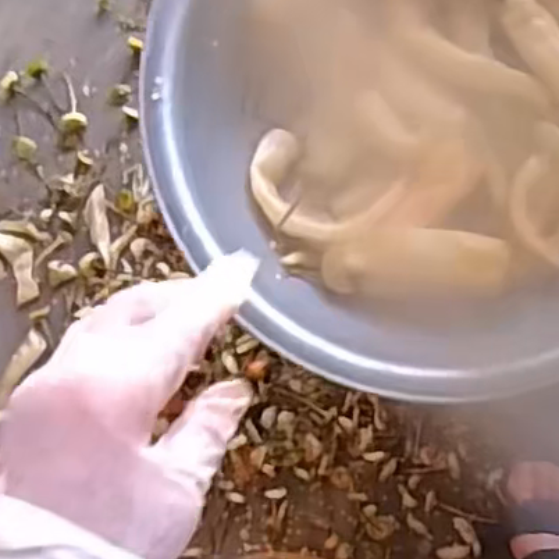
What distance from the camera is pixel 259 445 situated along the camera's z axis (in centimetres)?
83.0

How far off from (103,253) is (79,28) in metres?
0.248

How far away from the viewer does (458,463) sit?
0.783 metres

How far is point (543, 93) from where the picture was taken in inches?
20.74

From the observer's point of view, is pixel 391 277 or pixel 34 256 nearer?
pixel 391 277

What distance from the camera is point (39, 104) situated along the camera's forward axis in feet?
3.228

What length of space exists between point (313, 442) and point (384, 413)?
0.246 ft

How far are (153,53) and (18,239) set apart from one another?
48.8 cm

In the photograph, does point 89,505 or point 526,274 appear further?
point 526,274

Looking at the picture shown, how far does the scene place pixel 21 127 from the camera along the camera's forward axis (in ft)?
3.250

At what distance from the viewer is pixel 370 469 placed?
0.804 metres

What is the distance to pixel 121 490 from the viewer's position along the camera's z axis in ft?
0.919

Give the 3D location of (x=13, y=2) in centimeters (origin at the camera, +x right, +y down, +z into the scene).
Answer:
(-28.4, -30.1, 101.8)

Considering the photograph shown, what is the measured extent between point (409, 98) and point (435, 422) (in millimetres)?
366

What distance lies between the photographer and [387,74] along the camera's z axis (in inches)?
21.45

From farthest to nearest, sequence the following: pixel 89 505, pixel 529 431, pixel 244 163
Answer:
pixel 529 431, pixel 244 163, pixel 89 505

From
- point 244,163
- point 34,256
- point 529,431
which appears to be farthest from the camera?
point 34,256

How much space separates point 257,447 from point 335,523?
105 millimetres

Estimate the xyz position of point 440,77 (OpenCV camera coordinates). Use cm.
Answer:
(10.0, -12.5, 52.8)

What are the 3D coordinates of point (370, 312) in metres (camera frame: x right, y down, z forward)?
(0.059, 0.021, 0.543)

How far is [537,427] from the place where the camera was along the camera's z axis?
0.766m

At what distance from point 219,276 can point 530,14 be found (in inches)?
11.65

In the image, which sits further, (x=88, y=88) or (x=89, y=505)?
(x=88, y=88)
